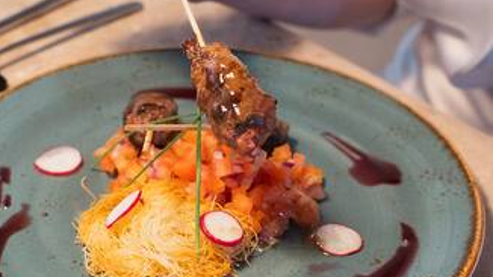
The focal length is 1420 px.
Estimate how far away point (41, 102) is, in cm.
79.2
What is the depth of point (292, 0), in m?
0.937
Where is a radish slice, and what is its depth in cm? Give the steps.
Position in the image: (337, 239)
Endpoints: (312, 235), (362, 244)
Apparent size = sqrt((362 - 312)^2 + (244 - 235)^2) = 51 px
Physical size ≈ 2.5 cm
Distance from the camera = focal length * physical size / apparent size = 1420 * 2.5 / 51 = 69.6 cm
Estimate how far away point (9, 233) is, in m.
0.698
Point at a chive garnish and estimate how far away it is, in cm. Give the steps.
Position in the image: (198, 180)
Endpoints: (197, 255), (198, 114)
Apparent size = sqrt((198 - 197)^2 + (255 - 114)^2) = 141 px
Physical size ≈ 7.0 cm
Distance from the camera = focal length * physical size / apparent size = 1420 * 7.0 / 141 = 70.5 cm
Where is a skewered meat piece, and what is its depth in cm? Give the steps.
Position in the image: (230, 97)
Endpoints: (194, 40), (260, 146)
Apparent size = sqrt((260 - 194)^2 + (146 - 40)^2) = 125 px
Physical size ≈ 6.1 cm
Distance from the camera = focal length * physical size / apparent size = 1420 * 6.1 / 125 = 69.3 cm
